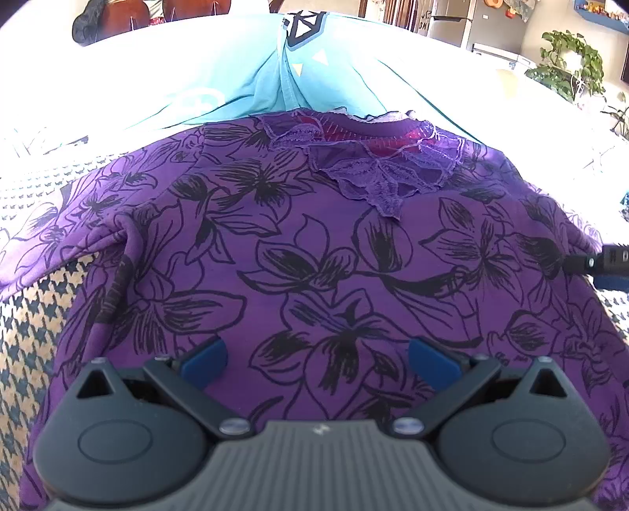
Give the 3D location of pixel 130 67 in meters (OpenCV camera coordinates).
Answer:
(-0.269, -0.289, 0.271)

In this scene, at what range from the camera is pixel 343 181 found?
25.3 cm

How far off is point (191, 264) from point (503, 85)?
19.55 inches

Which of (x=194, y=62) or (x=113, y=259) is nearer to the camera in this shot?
(x=113, y=259)

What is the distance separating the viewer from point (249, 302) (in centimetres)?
17.2

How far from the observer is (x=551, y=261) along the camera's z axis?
22.0 cm

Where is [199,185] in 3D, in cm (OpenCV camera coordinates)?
(-10.2, -7.2, 22.4)

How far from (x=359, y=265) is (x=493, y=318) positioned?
4.17 inches

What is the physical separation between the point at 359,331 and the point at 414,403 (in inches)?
2.07

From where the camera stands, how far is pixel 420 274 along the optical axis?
0.662 ft

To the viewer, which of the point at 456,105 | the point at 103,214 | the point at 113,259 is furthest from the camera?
the point at 456,105

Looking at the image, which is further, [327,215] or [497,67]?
[497,67]

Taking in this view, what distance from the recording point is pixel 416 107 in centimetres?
34.5

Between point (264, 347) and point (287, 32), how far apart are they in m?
0.37

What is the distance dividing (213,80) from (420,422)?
1.347 feet

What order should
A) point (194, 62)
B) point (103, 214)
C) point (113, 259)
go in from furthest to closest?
point (194, 62), point (103, 214), point (113, 259)

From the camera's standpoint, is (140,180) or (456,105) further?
(456,105)

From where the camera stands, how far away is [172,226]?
0.20 meters

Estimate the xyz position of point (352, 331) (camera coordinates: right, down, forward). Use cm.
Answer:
(1.8, 3.5, 16.7)

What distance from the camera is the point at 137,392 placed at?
0.253 ft

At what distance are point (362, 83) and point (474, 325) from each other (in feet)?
1.06

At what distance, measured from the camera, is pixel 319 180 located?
9.78 inches

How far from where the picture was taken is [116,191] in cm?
21.9
